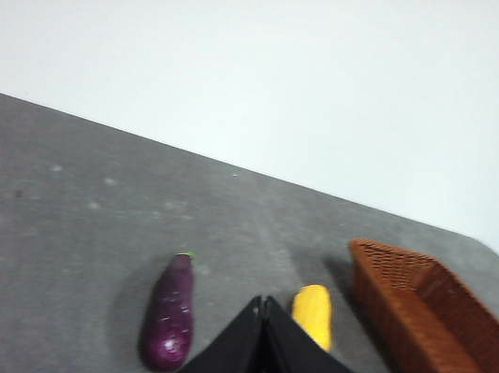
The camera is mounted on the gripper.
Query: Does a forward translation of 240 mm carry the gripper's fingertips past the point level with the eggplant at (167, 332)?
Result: yes
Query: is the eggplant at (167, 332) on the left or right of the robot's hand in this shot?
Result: left
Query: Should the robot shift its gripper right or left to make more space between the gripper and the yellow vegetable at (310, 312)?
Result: left
